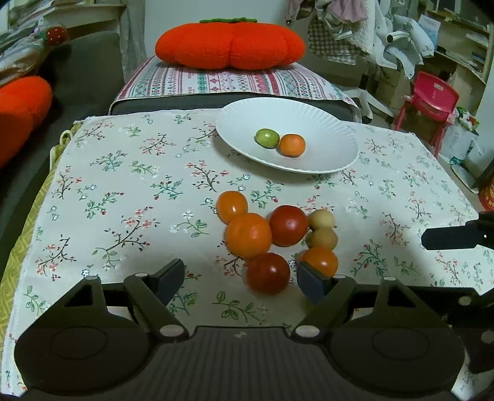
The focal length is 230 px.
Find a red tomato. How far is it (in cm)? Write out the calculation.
Position in the image: (289, 223)
Edge pixels: (285, 205), (293, 245)
Span in the image = √((293 − 285)² + (245 − 205)²) = 41 px
True span ≈ 4.0 cm
Distance from the camera = focal length × true span / span in the image = 230 × 4.0 / 41 = 22.4 cm
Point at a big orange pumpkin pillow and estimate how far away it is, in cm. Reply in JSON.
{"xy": [240, 43], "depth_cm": 37.3}
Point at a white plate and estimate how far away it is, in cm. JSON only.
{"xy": [332, 146], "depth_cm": 32.6}
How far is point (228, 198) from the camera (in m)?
0.237
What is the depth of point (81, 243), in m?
0.205
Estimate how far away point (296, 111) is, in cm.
37.8
